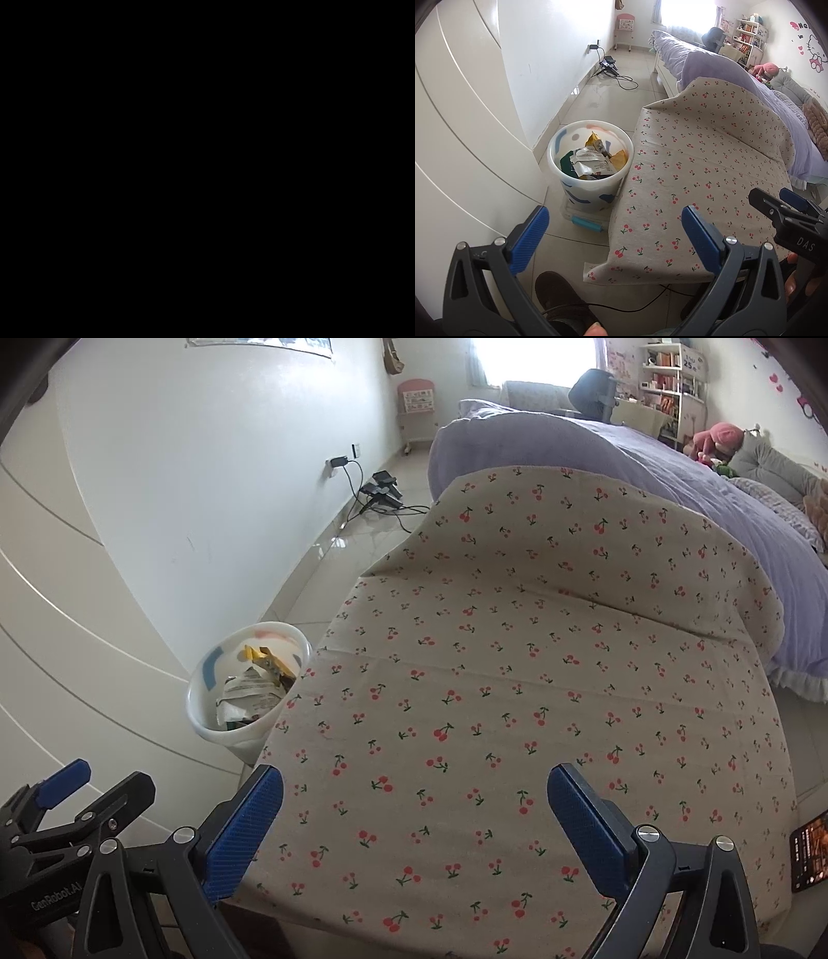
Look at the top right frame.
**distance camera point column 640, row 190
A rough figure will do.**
about 265mm

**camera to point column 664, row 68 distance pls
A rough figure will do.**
about 1171mm

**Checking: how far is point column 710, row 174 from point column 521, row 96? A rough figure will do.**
about 627mm

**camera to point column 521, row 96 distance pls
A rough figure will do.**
about 469mm

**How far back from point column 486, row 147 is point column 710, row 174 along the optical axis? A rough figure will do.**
about 68mm

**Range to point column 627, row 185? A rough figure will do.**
about 275mm

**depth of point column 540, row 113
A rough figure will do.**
about 632mm

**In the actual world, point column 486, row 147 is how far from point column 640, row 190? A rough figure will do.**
about 304mm

